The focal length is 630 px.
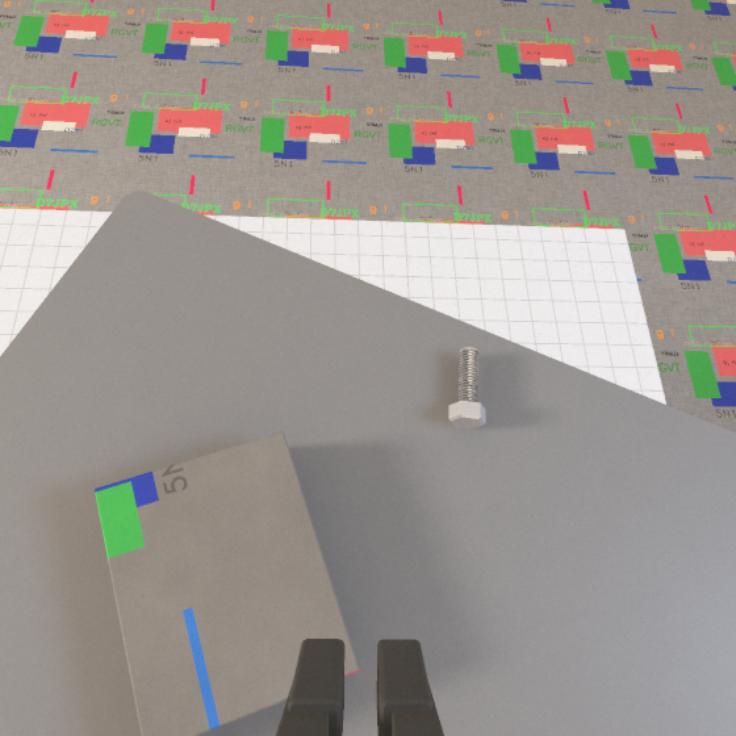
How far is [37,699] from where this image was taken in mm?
296

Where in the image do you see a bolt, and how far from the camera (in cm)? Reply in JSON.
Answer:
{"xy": [468, 392], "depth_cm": 36.6}

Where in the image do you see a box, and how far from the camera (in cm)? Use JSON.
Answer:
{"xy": [216, 585], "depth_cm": 29.7}

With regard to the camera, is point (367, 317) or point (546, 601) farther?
point (367, 317)

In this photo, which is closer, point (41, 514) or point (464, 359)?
point (41, 514)

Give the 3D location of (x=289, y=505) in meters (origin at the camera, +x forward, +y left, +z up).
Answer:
(0.316, 0.039, -0.069)

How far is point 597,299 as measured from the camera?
41.9 cm

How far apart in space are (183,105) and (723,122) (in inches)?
58.31

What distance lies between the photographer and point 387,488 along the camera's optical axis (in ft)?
1.159

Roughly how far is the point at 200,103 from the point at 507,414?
5.039ft

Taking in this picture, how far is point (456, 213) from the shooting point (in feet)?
5.113

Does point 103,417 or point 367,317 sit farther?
point 367,317

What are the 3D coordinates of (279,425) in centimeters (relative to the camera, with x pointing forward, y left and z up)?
(36.3, 5.1, -3.3)

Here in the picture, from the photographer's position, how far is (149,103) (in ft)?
5.319

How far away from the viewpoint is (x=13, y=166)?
150.2cm

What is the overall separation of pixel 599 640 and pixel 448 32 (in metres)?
1.878

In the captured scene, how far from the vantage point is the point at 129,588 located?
29.3cm

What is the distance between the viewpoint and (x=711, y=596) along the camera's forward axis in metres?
0.344

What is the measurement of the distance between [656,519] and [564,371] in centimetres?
10.0
